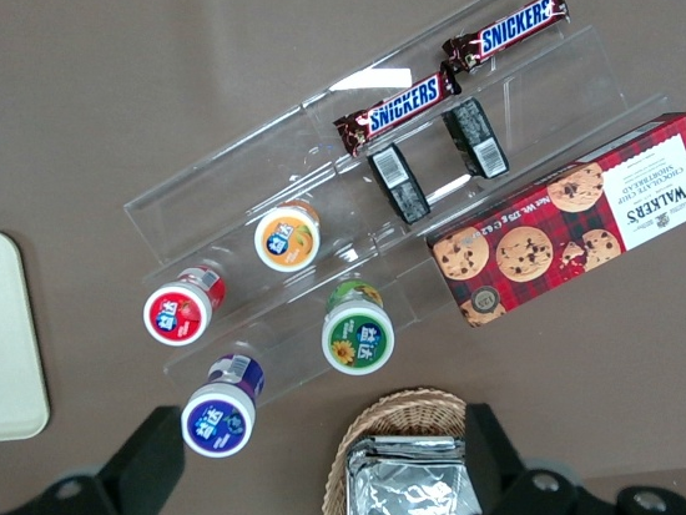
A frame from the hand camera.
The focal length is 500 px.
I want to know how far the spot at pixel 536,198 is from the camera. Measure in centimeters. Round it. That's 40 cm.
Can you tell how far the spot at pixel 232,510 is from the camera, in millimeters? Somewhere near 652 mm.
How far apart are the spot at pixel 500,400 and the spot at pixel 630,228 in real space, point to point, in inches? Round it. Around 12 in.
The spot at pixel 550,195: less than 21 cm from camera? no
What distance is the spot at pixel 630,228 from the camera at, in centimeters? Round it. Depth: 41 cm.
